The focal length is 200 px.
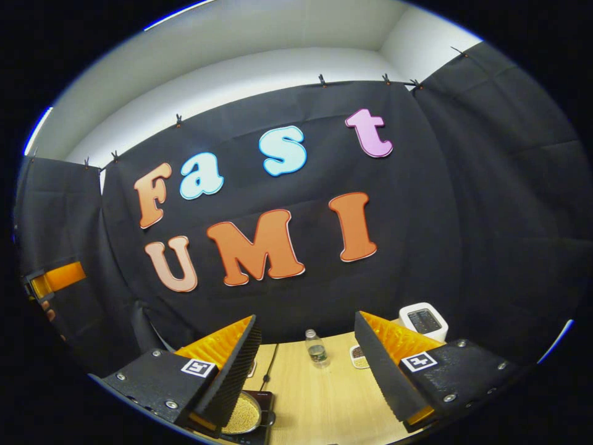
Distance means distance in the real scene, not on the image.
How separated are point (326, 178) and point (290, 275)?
0.465m

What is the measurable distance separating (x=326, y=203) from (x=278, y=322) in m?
0.626

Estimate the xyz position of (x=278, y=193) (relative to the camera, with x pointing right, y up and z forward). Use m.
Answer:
(-0.070, 0.129, 0.774)

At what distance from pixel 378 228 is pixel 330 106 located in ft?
2.251

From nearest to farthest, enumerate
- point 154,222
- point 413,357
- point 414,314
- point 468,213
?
1. point 413,357
2. point 414,314
3. point 468,213
4. point 154,222

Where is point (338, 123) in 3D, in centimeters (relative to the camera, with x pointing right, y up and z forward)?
(18.5, 51.1, 77.8)

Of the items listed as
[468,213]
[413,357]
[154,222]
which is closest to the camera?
[413,357]

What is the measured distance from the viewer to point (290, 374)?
0.511 metres

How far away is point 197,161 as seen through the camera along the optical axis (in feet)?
2.645

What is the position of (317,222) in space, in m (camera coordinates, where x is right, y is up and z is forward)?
(0.081, 0.001, 0.770)

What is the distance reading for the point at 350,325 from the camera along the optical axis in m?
0.761

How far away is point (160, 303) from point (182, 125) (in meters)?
1.115

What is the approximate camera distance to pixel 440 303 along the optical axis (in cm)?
72.2

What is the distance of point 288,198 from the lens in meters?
0.772

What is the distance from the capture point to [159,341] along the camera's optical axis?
29.63 inches

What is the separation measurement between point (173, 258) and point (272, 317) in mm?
566

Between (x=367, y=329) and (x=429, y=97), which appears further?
(x=429, y=97)

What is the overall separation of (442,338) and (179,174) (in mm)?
1273

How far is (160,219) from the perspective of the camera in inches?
32.00

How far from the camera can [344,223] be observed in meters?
0.762

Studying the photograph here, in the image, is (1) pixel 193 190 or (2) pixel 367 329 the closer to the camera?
(2) pixel 367 329

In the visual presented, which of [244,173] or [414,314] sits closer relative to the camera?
[414,314]

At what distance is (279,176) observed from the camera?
2.560ft
